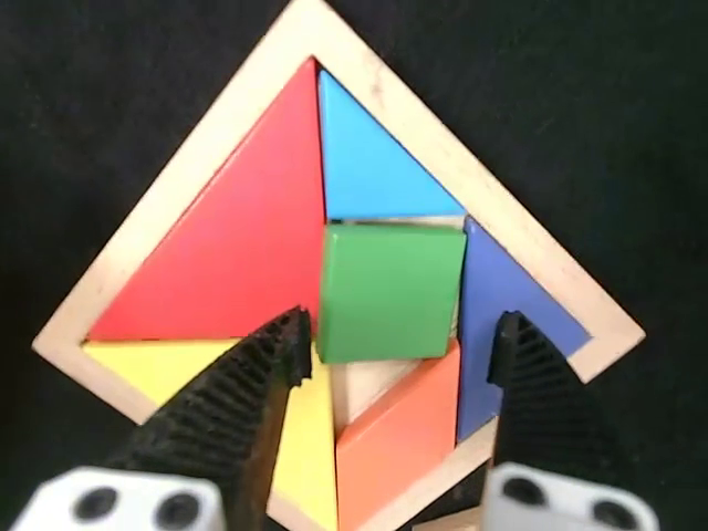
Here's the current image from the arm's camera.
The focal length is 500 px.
pixel (705, 188) range from camera: 14.8 cm
pixel (455, 465)/pixel (243, 18) closer to camera: Pixel (243, 18)
pixel (637, 115) distance to camera: 13.9 cm
